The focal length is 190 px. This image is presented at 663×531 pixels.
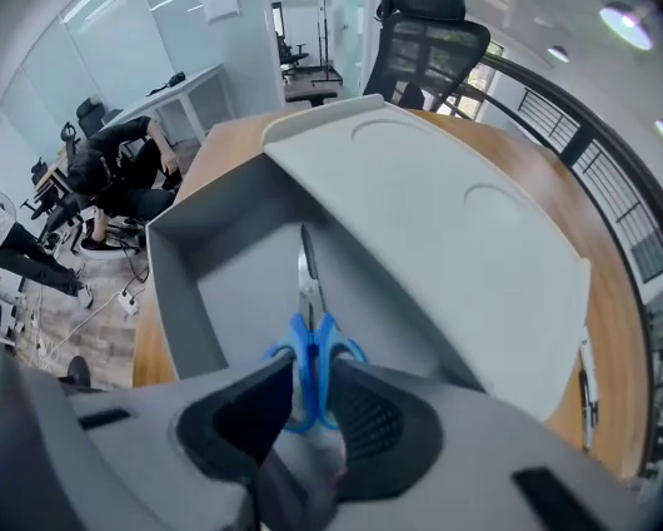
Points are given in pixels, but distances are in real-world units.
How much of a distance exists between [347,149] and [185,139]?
313.4 centimetres

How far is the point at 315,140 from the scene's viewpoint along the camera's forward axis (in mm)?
139

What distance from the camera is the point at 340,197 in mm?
115

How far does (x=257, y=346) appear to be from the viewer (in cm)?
13.8

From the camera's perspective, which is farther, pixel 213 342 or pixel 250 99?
pixel 250 99

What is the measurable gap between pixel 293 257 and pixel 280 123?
115mm

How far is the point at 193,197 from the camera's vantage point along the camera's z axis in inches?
5.06

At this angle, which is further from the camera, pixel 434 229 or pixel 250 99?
pixel 250 99

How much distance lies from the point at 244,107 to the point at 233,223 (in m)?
2.669

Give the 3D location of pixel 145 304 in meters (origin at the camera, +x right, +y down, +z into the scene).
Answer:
(-0.202, 0.043, 0.149)

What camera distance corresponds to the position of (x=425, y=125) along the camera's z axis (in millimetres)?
149

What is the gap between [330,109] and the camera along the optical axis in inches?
5.68

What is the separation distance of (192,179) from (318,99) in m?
0.877

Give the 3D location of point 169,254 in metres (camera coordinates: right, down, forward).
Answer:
(-0.142, -0.010, 0.133)

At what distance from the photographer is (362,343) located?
13.8 cm

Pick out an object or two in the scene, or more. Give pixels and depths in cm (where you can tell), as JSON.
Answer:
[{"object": "grey container", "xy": [193, 276], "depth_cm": 15.8}, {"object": "scissors", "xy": [313, 351]}]

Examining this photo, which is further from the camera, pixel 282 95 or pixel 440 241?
pixel 282 95

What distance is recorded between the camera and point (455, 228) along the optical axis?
0.104 m
